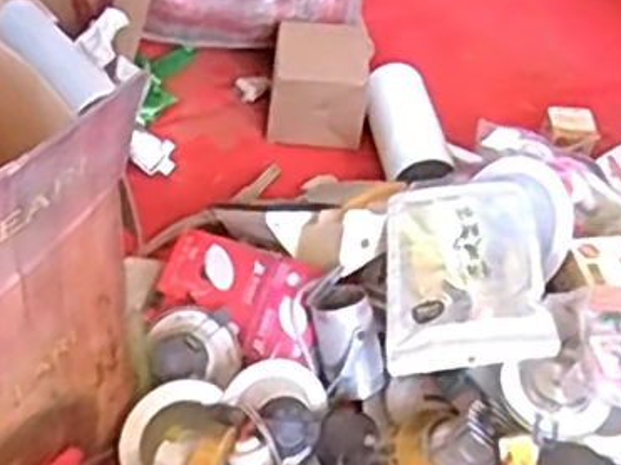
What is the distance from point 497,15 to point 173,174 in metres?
0.575

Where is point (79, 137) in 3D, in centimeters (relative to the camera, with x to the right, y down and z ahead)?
(-13.0, -5.3, 58.5)

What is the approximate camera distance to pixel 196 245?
101.8 centimetres

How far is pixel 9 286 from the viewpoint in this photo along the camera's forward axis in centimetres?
61.9

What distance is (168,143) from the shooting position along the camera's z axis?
1.152 metres

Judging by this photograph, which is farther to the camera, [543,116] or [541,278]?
[543,116]

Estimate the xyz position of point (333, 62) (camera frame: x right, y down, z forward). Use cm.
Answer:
(2.8, -20.0, 122.0)

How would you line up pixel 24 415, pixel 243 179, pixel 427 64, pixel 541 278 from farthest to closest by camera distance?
pixel 427 64
pixel 243 179
pixel 541 278
pixel 24 415

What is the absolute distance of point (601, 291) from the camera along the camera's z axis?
903 millimetres

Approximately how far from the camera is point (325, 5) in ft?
4.149

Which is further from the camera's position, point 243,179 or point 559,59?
point 559,59

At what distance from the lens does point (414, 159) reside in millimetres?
1173

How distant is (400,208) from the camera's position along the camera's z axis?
3.370 feet

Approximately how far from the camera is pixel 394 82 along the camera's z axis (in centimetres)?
124.2

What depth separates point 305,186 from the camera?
1196 mm

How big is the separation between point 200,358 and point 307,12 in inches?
19.99

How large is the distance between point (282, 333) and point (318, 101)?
339 millimetres

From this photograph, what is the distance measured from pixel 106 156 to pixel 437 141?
618 millimetres

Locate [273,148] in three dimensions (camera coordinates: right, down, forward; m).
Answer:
(-0.043, -0.100, 1.229)

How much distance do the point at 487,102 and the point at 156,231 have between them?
465 millimetres

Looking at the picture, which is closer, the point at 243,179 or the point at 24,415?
the point at 24,415

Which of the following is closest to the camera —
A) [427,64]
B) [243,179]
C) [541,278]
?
[541,278]

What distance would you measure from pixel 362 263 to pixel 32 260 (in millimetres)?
436
